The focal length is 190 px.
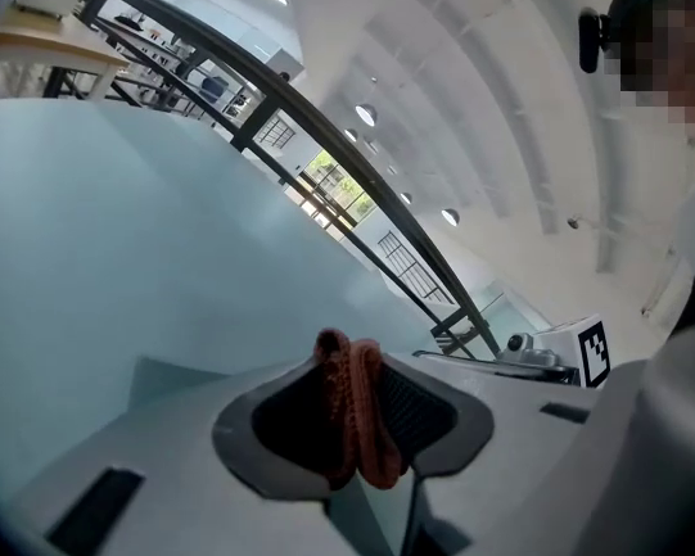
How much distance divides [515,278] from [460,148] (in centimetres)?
329.7

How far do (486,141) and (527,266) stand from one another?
9.506ft

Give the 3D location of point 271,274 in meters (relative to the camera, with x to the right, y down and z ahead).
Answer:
(-0.103, -0.004, 0.253)

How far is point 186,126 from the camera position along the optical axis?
0.30 metres

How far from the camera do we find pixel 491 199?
4116 mm

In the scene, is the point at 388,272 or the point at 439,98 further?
the point at 439,98

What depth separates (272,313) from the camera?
0.677 ft

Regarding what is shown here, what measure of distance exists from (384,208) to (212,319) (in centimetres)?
71.3

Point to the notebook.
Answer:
(171,376)

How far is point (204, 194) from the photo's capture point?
0.23m

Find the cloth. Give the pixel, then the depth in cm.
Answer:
(357,415), 8.1 cm

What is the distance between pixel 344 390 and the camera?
0.282 ft

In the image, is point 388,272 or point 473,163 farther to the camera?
point 473,163

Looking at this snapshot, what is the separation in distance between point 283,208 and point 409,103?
528.2 centimetres

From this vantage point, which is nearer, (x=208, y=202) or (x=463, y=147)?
(x=208, y=202)

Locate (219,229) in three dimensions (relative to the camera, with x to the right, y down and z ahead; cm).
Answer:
(-16.7, -6.1, 21.9)

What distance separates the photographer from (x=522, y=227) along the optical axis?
12.717 ft

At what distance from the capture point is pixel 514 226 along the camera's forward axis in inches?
158.87

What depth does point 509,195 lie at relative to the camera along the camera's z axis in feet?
11.52
